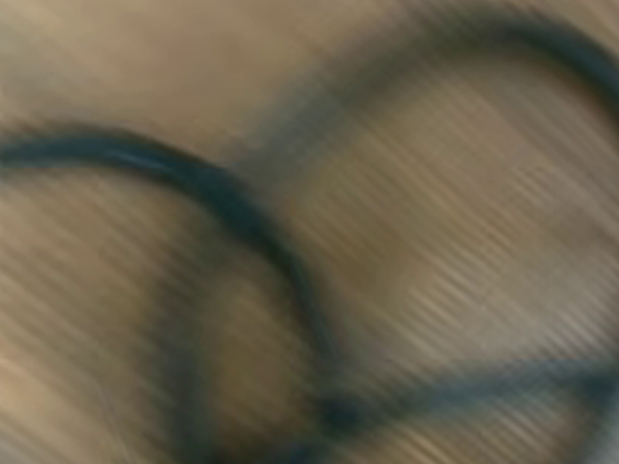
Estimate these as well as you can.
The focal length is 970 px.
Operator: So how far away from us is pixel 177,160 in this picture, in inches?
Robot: It's about 6.4 in away.
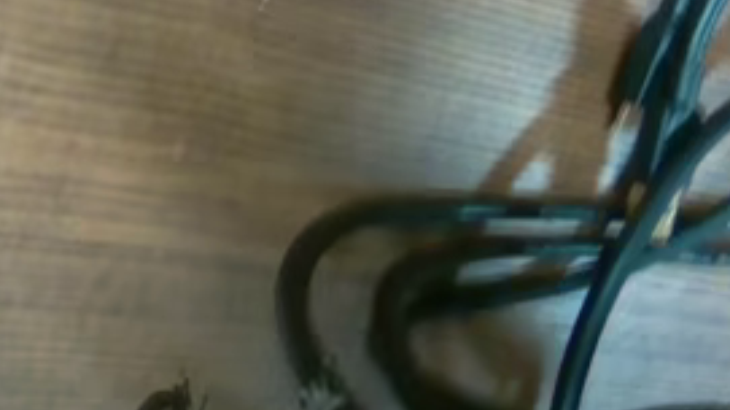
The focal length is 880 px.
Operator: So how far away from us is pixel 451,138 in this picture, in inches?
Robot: It's about 7.5 in away.
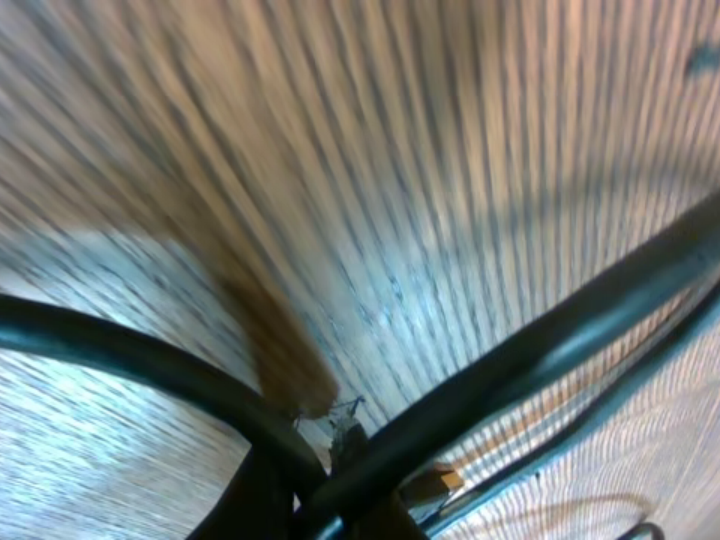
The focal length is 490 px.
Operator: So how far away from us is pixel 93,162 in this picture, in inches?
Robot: It's about 1.9 in away.
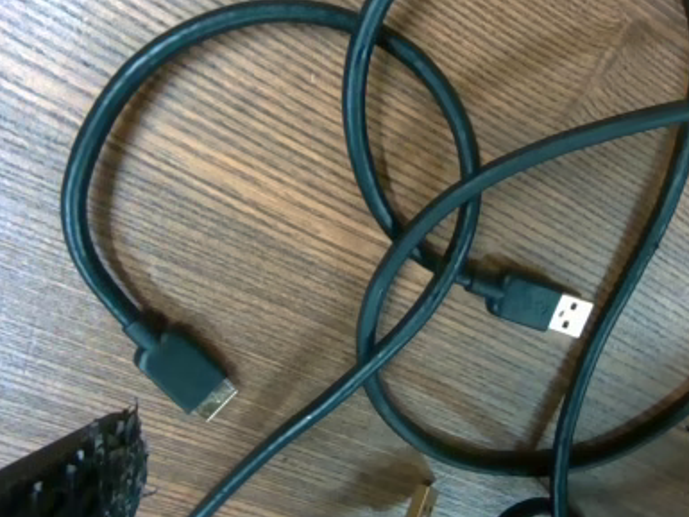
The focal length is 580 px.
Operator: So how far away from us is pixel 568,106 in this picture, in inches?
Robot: It's about 6.0 in away.
